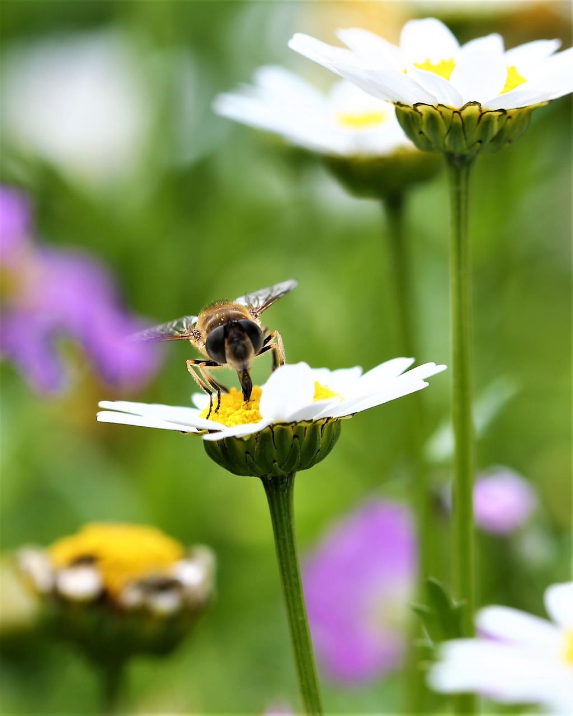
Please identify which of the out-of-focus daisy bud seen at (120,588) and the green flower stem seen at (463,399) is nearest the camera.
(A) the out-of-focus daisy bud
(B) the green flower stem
(B)

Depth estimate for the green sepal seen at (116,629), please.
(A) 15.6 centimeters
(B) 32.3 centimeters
(A)

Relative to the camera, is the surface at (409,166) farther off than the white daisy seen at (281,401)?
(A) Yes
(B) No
(A)

